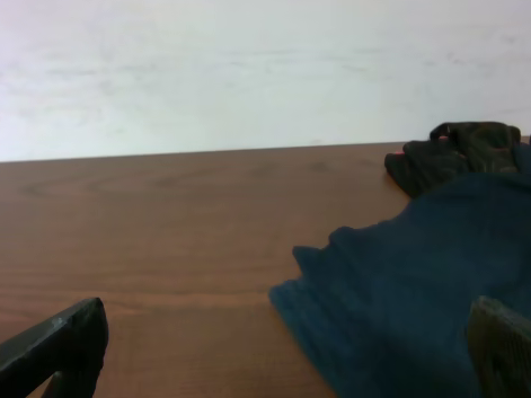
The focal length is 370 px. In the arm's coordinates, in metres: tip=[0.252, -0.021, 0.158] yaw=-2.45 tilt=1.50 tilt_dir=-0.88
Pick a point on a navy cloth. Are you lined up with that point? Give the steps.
Navy cloth: pixel (529, 239)
Where the gripper would land if lowered vertically: below the image
Offset right in the image ≈ 0.211 m
Offset up in the image ≈ 0.200 m
Image right, in the arm's axes = (cos(yaw), sin(yaw)) = (cos(-2.45), sin(-2.45)) = (-0.770, -0.638)
Image up, in the arm's axes = (-sin(yaw), cos(yaw)) = (0.638, -0.770)
Move = offset right · image right + offset up · image up = 0.211 · (-0.770, -0.638) + 0.200 · (0.638, -0.770) = (-0.035, -0.289) m
New position = tip + move = (0.252, -0.021) + (-0.035, -0.289) = (0.217, -0.310) m
Length of the move = √((-0.035)² + (-0.289)²) = 0.291 m
Lined up (within 0.02 m)? 0.291 ≥ 0.02, so no
